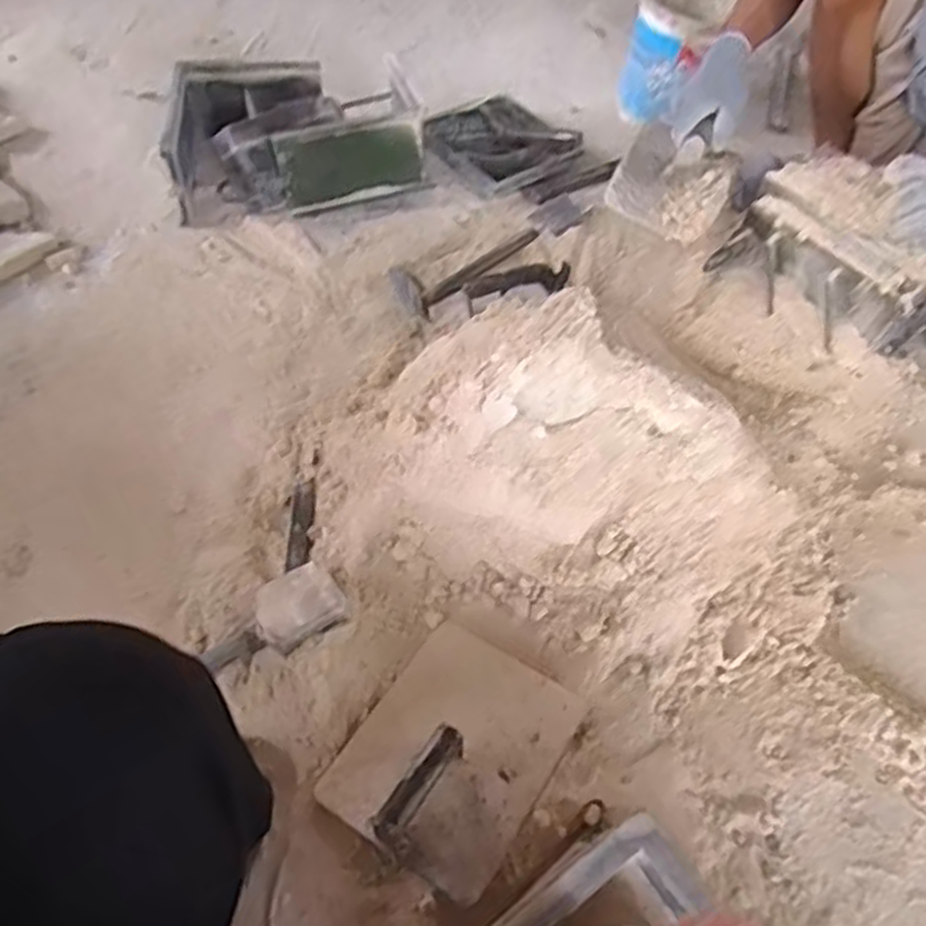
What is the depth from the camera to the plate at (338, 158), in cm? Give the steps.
Opposite edges: (279, 174), (423, 147)
True size parallel to the image plane: about 20.5 cm
Size in pixels = sqrt((423 - 279)^2 + (174 - 147)^2) = 147 px
Focal length: about 790 px
Distance from the camera = focal length * true size / size in pixels = 790 * 20.5 / 147 = 110.2 cm
